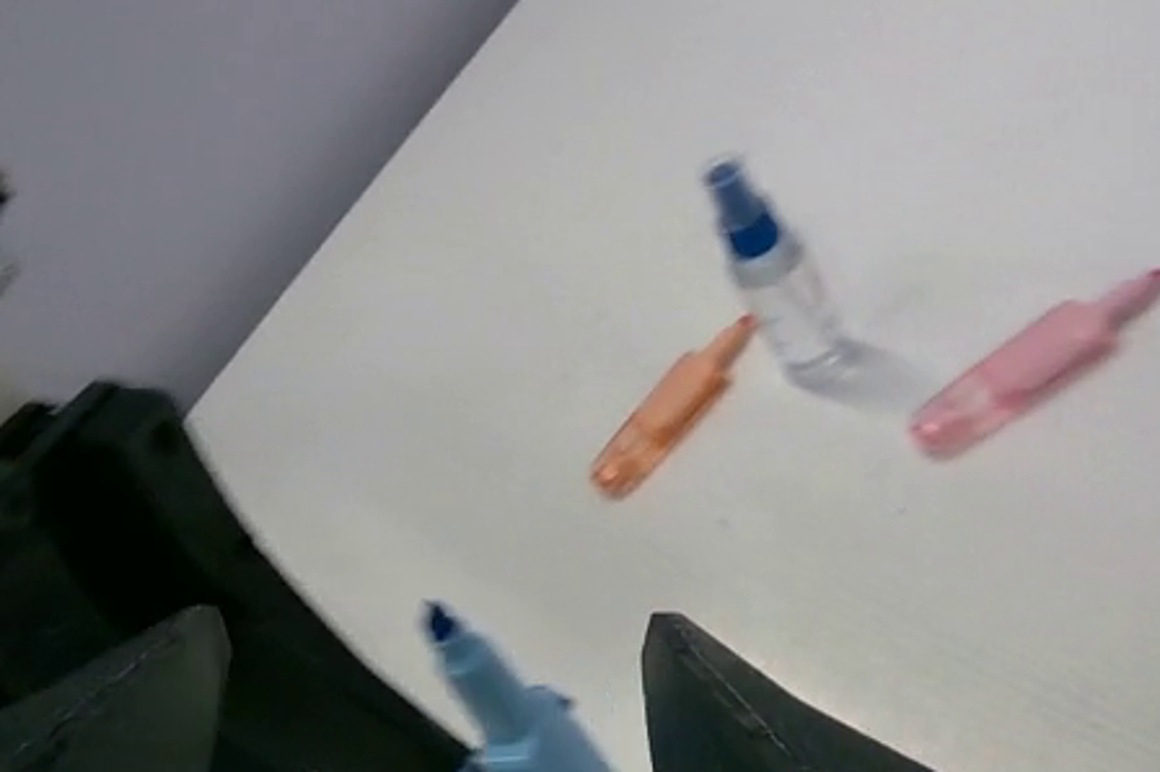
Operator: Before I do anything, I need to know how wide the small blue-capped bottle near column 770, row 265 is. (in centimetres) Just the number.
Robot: 2.9
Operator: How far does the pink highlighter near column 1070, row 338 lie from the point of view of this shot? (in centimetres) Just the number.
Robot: 40.7
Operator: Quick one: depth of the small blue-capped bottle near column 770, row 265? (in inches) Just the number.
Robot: 16.3
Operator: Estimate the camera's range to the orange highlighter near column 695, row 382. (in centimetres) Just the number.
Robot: 50.0
